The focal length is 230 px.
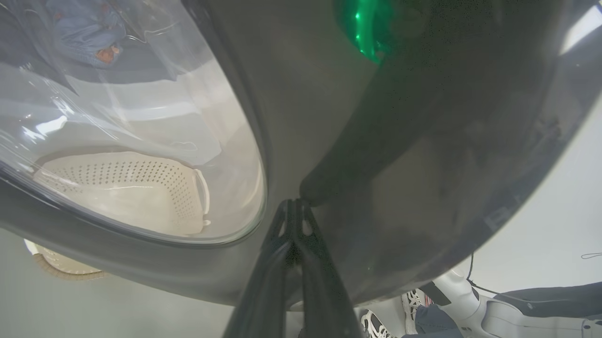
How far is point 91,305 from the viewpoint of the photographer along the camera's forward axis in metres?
0.436

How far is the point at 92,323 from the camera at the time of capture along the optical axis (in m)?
0.429

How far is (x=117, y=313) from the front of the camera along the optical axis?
46.2cm

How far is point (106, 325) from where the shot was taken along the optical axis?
442 mm

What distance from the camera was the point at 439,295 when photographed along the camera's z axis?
45.8 centimetres

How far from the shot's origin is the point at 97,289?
0.449 metres
